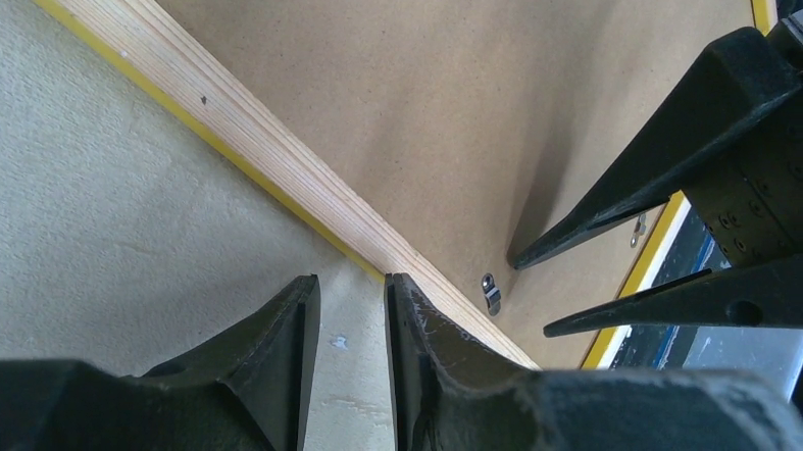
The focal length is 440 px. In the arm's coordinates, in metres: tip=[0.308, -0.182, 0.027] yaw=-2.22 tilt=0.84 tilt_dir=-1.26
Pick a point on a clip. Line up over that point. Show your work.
Clip: at (490, 293)
Spot straight below the gripper: (331, 271)
Error right in the image ≈ 0.079 m
Error up in the image ≈ -0.023 m
Image right, in the arm's axes = (cos(yaw), sin(yaw)) = (cos(-2.22), sin(-2.22)) = (-0.605, -0.797)
Image up, in the arm's axes = (-sin(yaw), cos(yaw)) = (0.797, -0.605)
Move = error right · image right + error up · image up = 0.079 · (-0.605, -0.797) + (-0.023) · (0.797, -0.605) = (-0.066, -0.049) m
Target = tip + move = (0.308, -0.182) + (-0.066, -0.049) = (0.242, -0.231) m
Distance to move = √((-0.066)² + (-0.049)²) = 0.082 m
Lined up to begin with (within 0.02 m)? 0.082 ≥ 0.02, so no
